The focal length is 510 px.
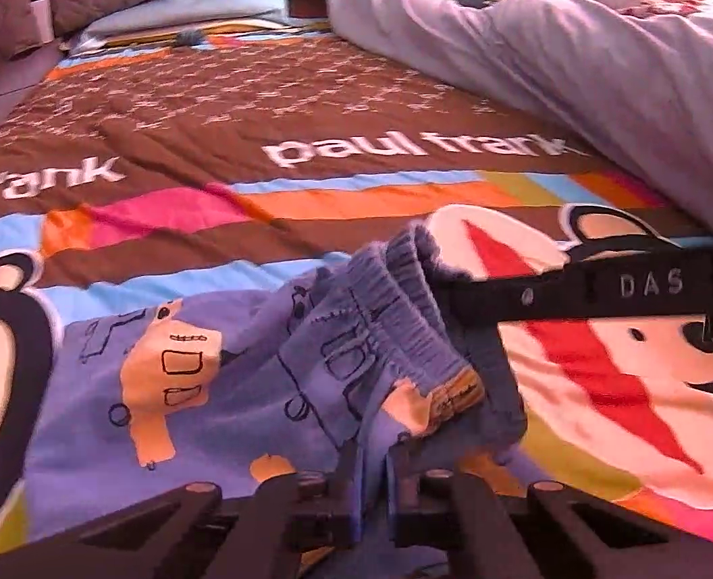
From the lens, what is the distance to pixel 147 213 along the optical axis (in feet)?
1.38

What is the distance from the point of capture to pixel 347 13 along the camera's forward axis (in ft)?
3.61

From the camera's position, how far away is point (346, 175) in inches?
19.53

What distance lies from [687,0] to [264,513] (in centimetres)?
79.7

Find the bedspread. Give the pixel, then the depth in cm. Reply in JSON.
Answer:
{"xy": [298, 200], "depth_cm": 44.9}

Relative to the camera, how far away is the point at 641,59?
1.496ft

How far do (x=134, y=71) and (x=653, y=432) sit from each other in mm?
1048

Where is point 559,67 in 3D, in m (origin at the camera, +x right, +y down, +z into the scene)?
(0.266, -0.302, 0.588)

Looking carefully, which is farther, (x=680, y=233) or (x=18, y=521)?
(x=680, y=233)

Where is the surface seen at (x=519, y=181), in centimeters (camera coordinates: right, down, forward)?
(17.3, -11.7, 51.2)

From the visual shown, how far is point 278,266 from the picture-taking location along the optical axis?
360 mm

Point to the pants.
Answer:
(205,376)

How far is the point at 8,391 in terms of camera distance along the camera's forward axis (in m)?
0.24

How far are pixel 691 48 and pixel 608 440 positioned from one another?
42.1cm

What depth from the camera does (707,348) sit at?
0.32 metres

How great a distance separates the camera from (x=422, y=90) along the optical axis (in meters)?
0.76

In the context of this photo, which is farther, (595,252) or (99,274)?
(595,252)

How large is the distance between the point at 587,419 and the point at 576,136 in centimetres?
50.3

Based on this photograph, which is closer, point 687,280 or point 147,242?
point 687,280
